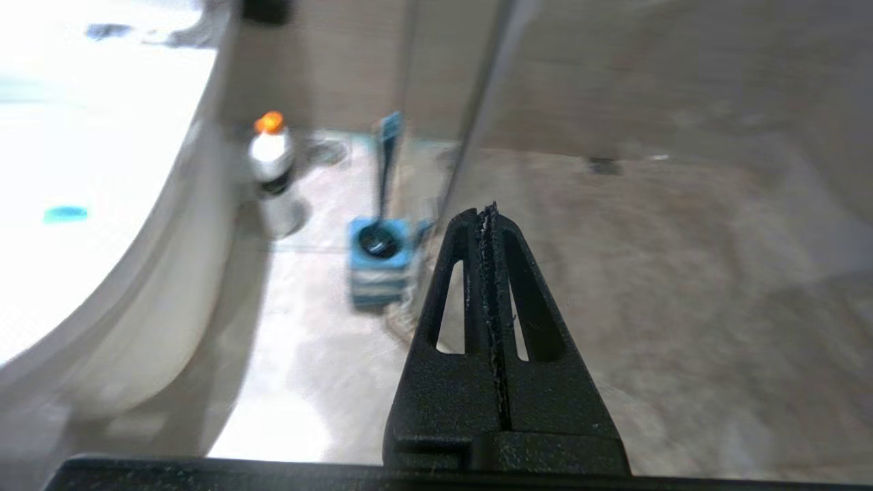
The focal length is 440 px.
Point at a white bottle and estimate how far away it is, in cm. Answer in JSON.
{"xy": [271, 147], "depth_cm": 67.1}
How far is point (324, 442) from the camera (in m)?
0.649
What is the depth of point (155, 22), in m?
0.537
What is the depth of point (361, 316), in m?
0.787
